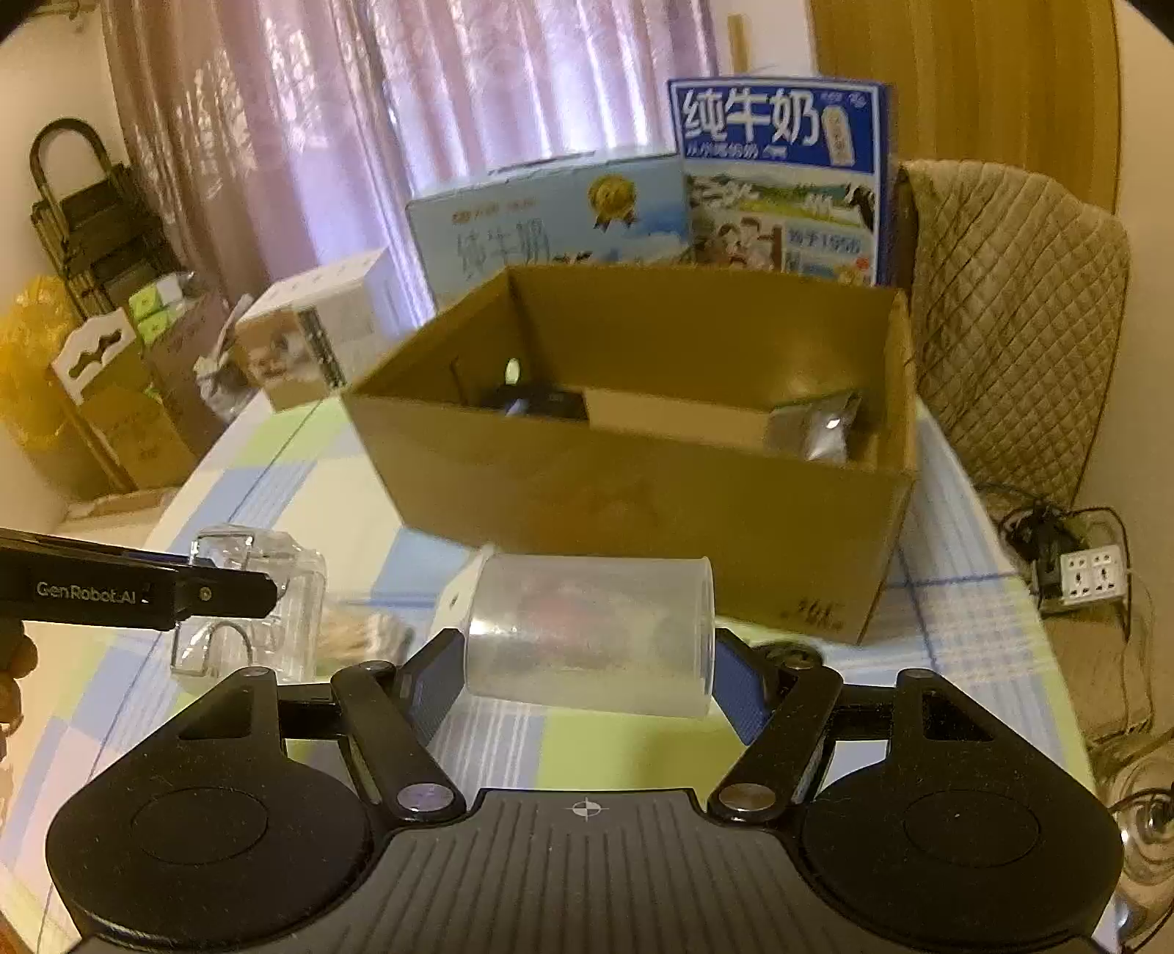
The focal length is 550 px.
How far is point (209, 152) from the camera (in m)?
1.150
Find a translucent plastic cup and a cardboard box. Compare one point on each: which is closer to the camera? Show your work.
Translucent plastic cup: pixel (560, 630), depth ≈ 13.7 cm
Cardboard box: pixel (682, 359), depth ≈ 45.0 cm
Compare the depths: 13.7 < 45.0
Closer to the camera: translucent plastic cup
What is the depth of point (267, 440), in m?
0.570
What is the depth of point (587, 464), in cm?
27.0
